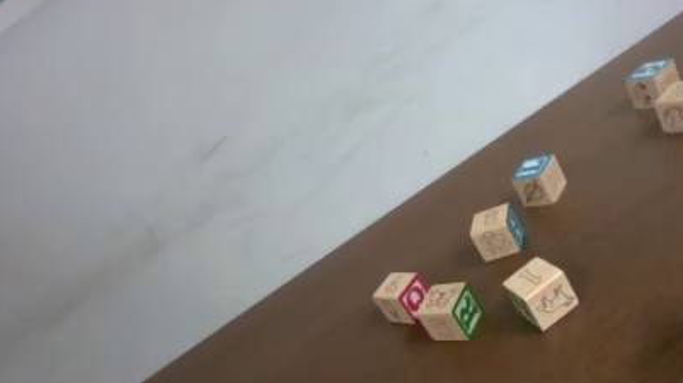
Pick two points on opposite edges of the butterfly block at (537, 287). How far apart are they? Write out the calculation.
Real size ~ 4.0 cm
Edge pixels: (521, 267), (560, 317)
Size in pixels = sqrt((560 - 521)**2 + (317 - 267)**2) = 63 px
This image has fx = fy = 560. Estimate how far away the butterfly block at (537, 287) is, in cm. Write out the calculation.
Distance from the camera = focal length * real size / size in pixels = 560 * 4.0 / 63 = 35.6 cm
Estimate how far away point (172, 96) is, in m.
0.545
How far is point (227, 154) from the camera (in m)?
0.576
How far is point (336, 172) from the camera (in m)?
0.608
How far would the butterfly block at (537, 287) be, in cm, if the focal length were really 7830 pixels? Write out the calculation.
Distance from the camera = focal length * real size / size in pixels = 7830 * 4.0 / 63 = 497.1 cm
